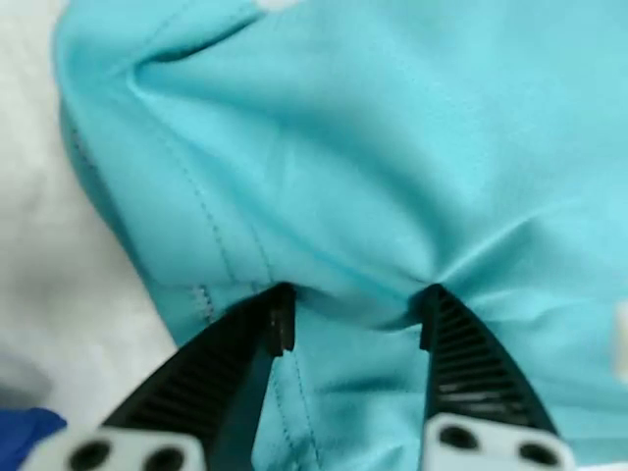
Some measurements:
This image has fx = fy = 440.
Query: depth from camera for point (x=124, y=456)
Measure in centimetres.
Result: 7.1
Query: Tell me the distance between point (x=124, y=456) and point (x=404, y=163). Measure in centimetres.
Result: 8.7
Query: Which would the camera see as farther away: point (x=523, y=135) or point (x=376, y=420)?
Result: point (x=376, y=420)
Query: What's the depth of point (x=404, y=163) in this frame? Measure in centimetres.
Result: 11.3
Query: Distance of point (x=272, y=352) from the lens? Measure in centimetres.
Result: 11.8
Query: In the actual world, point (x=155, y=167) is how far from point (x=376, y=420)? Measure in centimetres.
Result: 10.1
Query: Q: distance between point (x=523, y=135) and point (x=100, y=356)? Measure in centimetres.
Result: 13.0
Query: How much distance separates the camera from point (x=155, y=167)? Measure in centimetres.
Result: 10.8
